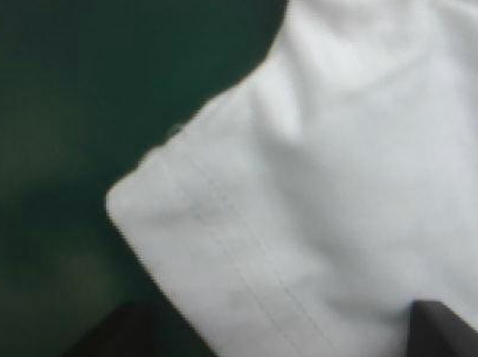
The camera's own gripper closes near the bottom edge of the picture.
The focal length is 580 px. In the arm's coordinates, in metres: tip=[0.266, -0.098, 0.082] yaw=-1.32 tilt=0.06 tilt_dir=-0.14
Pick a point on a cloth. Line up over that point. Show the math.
Cloth: at (441, 133)
Spot straight below the gripper: (286, 340)
Offset right in the image: about 0.032 m
Offset up in the image: about 0.043 m
Image right, in the arm's axes = (cos(yaw), sin(yaw)) = (cos(-1.32), sin(-1.32)) = (0.248, -0.969)
Image up, in the arm's axes = (-sin(yaw), cos(yaw)) = (0.969, 0.248)
Move = offset right * image right + offset up * image up = 0.032 * (0.248, -0.969) + 0.043 * (0.969, 0.248) = (0.050, -0.020) m
Goal = tip + move = (0.266, -0.098) + (0.050, -0.020) = (0.316, -0.118) m
Length of the move = sqrt(0.050^2 + (-0.020)^2) = 0.054 m
Already lined up (within 0.02 m)? 0.054 >= 0.02, so no
